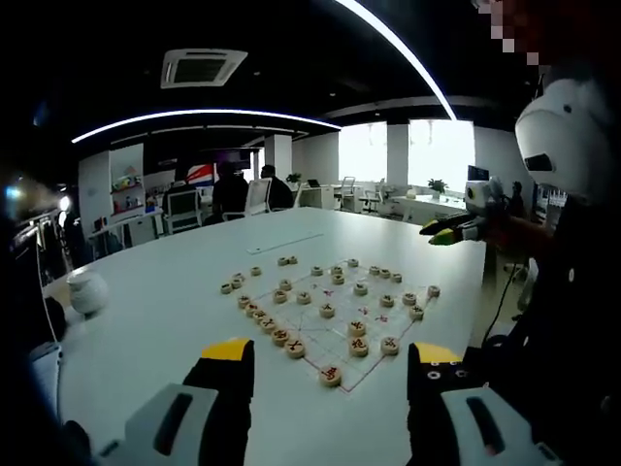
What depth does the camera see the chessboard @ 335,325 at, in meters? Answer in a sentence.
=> In camera coordinates, the chessboard @ 335,325 has a depth of 0.301 m.
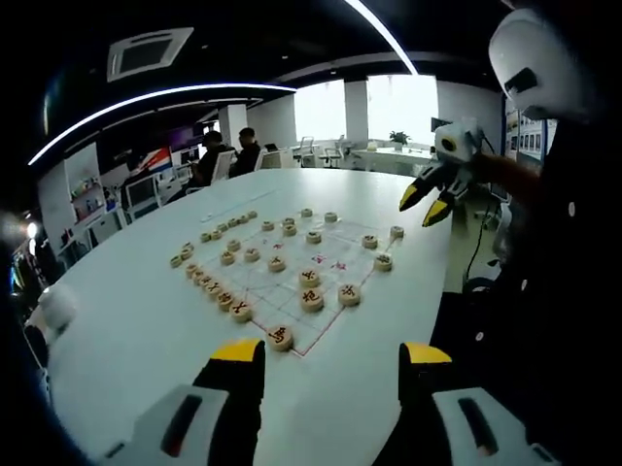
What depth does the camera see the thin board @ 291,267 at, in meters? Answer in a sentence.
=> In camera coordinates, the thin board @ 291,267 has a depth of 0.294 m.
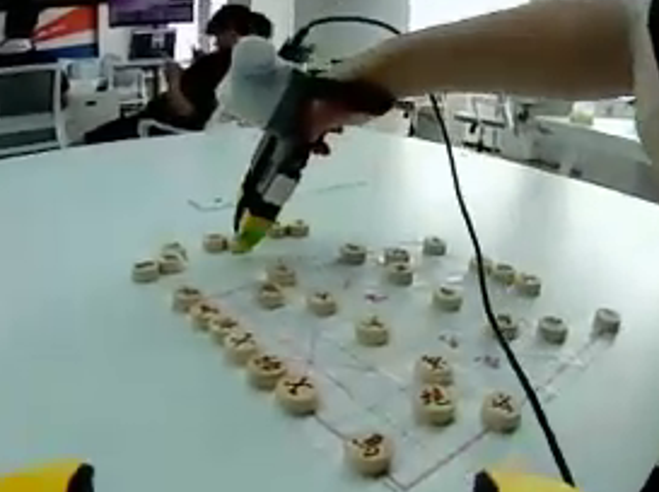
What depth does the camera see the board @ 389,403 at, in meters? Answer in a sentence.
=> In camera coordinates, the board @ 389,403 has a depth of 0.308 m.
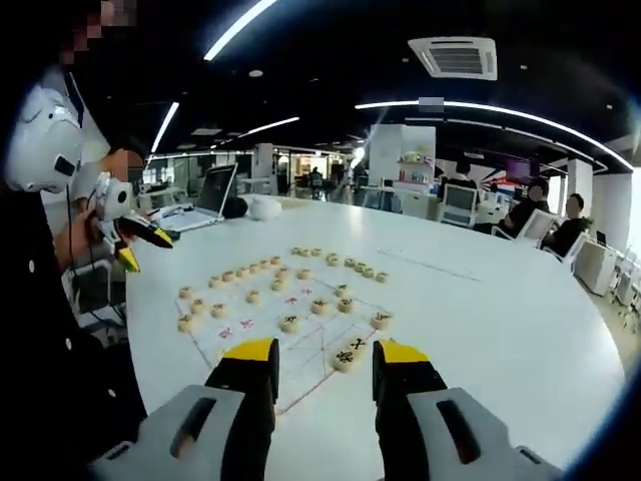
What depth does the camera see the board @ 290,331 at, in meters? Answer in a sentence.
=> In camera coordinates, the board @ 290,331 has a depth of 0.261 m.
